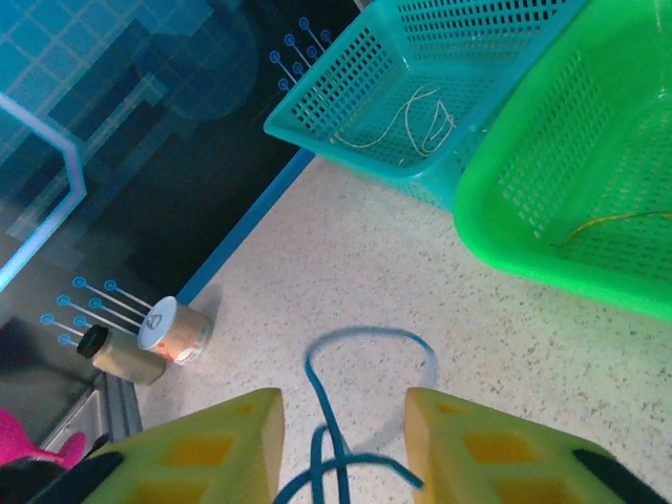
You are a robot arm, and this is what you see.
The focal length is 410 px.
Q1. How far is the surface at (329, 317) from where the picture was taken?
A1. approximately 437 millimetres

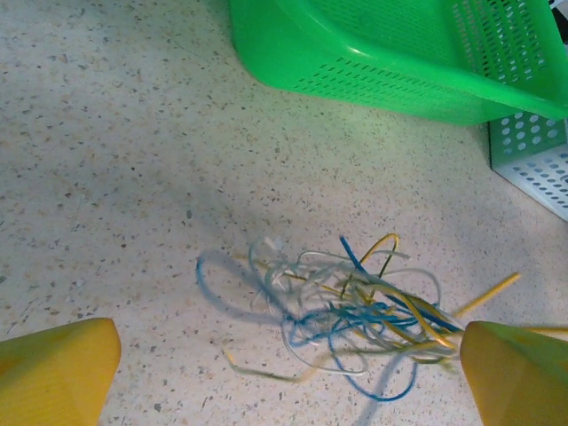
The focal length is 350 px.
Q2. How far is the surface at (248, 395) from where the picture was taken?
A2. approximately 201 millimetres

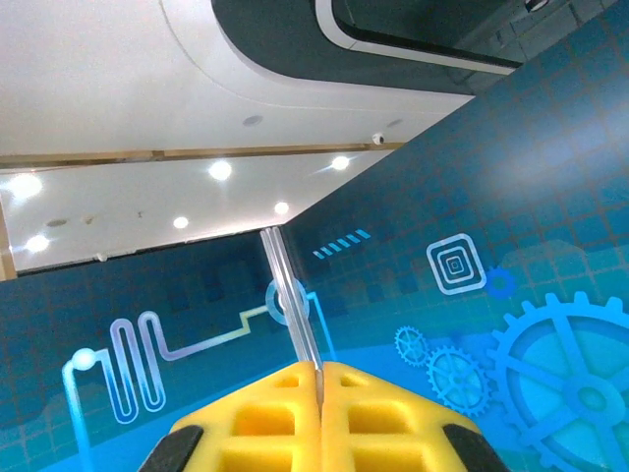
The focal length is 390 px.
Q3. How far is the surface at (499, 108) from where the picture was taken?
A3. approximately 527 millimetres

